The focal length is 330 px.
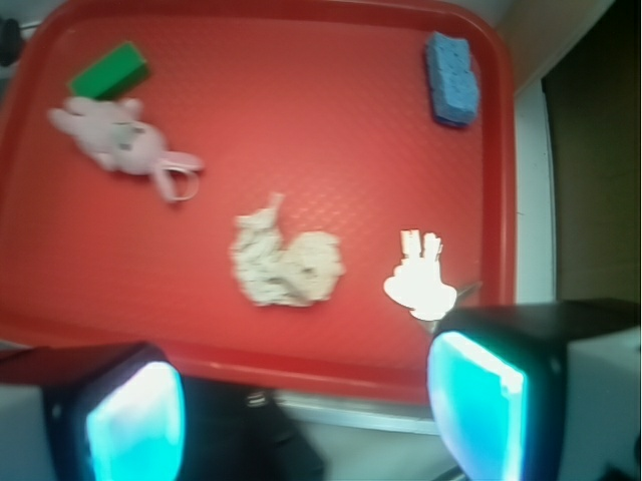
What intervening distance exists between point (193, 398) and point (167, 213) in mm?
130

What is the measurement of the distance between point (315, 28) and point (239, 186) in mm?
150

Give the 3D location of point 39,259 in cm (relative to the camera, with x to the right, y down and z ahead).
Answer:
(-20.2, 1.1, 23.8)

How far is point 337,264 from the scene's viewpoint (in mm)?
218

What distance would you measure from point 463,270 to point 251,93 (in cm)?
20.9

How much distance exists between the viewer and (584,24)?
0.527 feet

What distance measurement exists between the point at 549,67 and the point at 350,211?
0.166 metres

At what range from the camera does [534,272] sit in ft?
0.795

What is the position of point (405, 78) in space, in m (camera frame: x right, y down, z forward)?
(0.081, -0.133, 0.259)

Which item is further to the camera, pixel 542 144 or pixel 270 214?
pixel 542 144

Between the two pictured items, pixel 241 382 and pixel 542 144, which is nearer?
pixel 241 382

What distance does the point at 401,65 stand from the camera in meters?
0.261

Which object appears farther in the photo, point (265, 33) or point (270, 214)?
point (265, 33)

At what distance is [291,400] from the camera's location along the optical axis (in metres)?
0.226

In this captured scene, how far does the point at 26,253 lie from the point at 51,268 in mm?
26

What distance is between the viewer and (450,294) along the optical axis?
9.01 inches

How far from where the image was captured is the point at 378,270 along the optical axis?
23.5 centimetres

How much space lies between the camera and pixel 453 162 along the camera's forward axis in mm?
247

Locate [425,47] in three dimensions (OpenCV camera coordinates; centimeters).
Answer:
(10.0, -16.3, 26.3)

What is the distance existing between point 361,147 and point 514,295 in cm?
14.9

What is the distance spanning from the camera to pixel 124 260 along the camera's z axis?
0.781 feet
